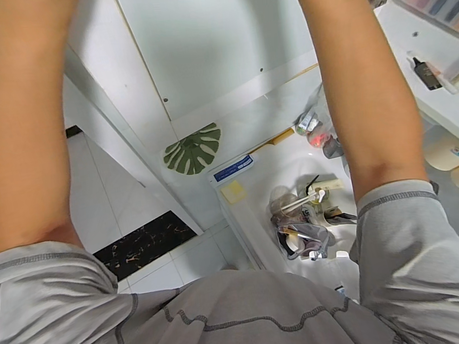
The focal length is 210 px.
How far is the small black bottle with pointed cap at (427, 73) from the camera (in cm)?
42.4
